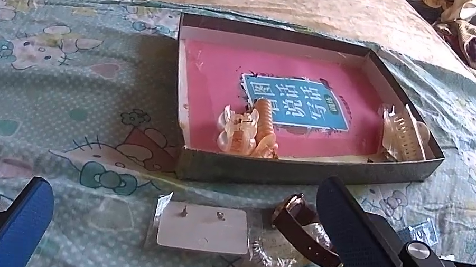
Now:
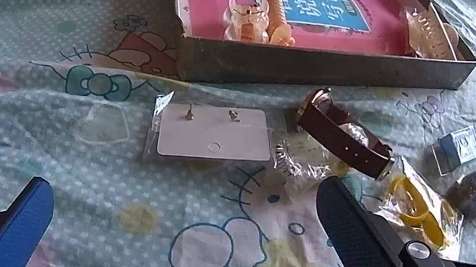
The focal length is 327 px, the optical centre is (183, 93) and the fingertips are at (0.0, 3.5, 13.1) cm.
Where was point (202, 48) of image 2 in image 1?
[198, 157]
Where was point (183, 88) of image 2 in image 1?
[180, 190]
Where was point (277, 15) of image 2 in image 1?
[265, 123]
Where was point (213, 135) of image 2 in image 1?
[203, 231]
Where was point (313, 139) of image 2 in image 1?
[283, 237]
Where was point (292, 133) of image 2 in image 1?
[267, 230]
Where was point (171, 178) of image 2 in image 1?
[166, 262]
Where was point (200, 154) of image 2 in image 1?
[191, 246]
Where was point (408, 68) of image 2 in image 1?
[377, 168]
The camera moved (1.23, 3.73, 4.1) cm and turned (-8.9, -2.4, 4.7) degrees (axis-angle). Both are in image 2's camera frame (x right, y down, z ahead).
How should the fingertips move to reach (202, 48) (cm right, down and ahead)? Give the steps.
Same point in image 1: (198, 157)
Lens distortion: small
With the camera's turn undone = (198, 157) rotated by (8.9, 2.4, -4.7) degrees = (214, 104)
Shift in y = 104 - 48 = 56 px
Pixels from centre = 104 - 93 = 11 px
Depth = (focal length × move down - pixels from centre × move ahead) / shift = (327 × 3.73 - 11 × 4.1) / 56 = (1219.71 - 45.1) / 56 = 1174.61 / 56 = 21.0 cm
Right of the camera = (x - centre x) × depth / focal length = (202 - 183) × 21.0 / 327 = 1.2 cm
Down from the camera = (y - centre y) × depth / focal length = (48 - 93) × 21.0 / 327 = -2.9 cm
Offset = (right, down, depth) - fingertips = (1.2, -2.9, 21.0) - (0.0, 3.5, 13.1) = (1.2, -6.4, 7.9) cm
If I closed now, would that point be between the fingertips? no
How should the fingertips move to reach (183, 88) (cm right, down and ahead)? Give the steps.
Same point in image 1: (180, 190)
Lens distortion: too large to triangulate
Depth by eye ≈ 20.3 cm
Right of the camera = (x - centre x) × depth / focal length = (183 - 183) × 20.3 / 327 = 0.0 cm
Down from the camera = (y - centre y) × depth / focal length = (88 - 93) × 20.3 / 327 = -0.3 cm
Offset = (right, down, depth) - fingertips = (0.0, -0.3, 20.3) - (0.0, 3.5, 13.1) = (0.0, -3.8, 7.2) cm
If I closed now, would that point be between the fingertips? no
